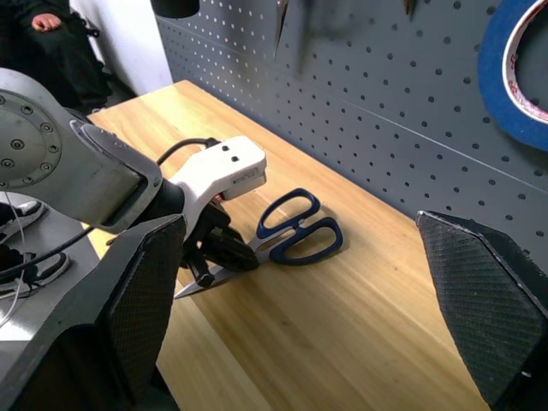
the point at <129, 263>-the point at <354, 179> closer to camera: the point at <129, 263>
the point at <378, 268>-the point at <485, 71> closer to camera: the point at <485, 71>
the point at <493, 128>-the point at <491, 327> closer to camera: the point at <491, 327>
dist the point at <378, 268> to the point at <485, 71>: 8 inches
